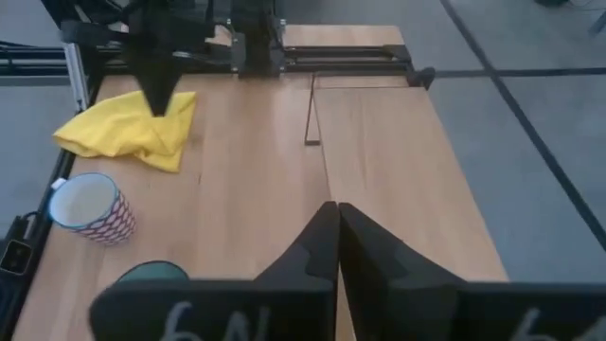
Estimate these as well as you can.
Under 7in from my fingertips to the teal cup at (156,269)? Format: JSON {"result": false}
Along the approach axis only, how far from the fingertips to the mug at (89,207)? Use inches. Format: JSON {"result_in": 10.8}
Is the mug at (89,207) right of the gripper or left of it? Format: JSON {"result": "left"}
